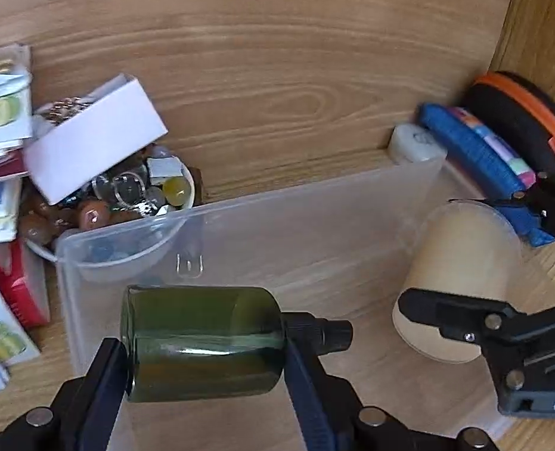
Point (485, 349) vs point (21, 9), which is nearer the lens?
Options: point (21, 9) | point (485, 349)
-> point (485, 349)
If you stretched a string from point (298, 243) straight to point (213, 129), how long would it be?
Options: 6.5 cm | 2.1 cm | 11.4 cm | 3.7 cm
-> 11.4 cm
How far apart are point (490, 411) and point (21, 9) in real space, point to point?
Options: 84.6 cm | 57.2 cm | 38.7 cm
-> 38.7 cm
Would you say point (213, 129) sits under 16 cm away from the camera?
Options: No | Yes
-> No
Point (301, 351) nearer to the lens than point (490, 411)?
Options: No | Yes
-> Yes
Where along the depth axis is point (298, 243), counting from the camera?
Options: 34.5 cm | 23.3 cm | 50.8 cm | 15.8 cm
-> 23.3 cm
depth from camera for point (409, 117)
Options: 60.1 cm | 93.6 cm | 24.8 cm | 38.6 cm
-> 38.6 cm
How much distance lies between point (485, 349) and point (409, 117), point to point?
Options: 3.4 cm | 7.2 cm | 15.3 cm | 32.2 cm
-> 32.2 cm
